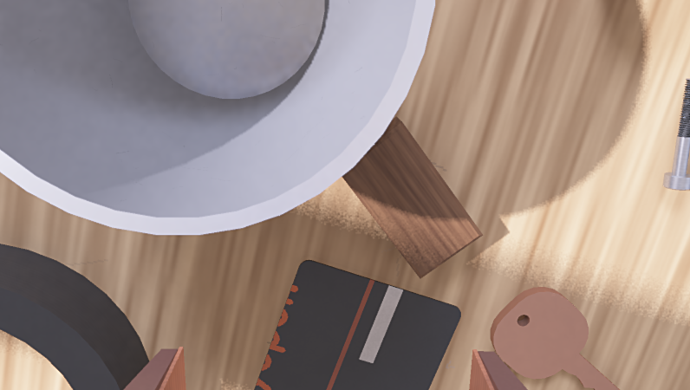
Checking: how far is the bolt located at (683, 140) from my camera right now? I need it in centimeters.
Approximately 17.3 cm.
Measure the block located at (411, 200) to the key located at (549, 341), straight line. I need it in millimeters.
approx 69 mm
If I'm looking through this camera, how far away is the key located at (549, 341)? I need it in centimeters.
Estimated at 18.9 cm.
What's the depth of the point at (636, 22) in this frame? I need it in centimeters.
16.9 cm, roughly.
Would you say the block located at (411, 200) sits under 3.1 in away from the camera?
no
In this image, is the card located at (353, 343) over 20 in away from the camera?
no
